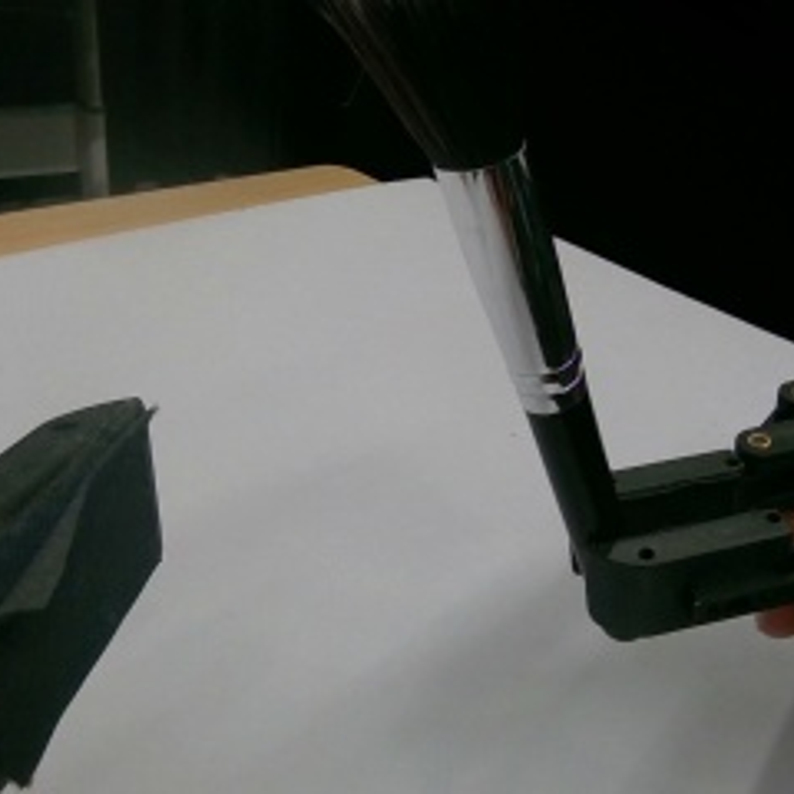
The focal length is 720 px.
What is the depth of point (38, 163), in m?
1.603
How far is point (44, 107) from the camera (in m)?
1.558
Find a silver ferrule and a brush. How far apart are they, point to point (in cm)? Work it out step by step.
Silver ferrule: pixel (487, 193), depth ~ 10.3 cm
Brush: pixel (435, 47), depth ~ 9.0 cm
Gap across the image ~ 1.7 cm
Depth gap = 10.3 - 9.0 = 1.3 cm
Distance = sqrt(gap across the image**2 + depth gap**2) = sqrt(1.7**2 + 1.3**2) = 2.1 cm
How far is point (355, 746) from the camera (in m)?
0.195
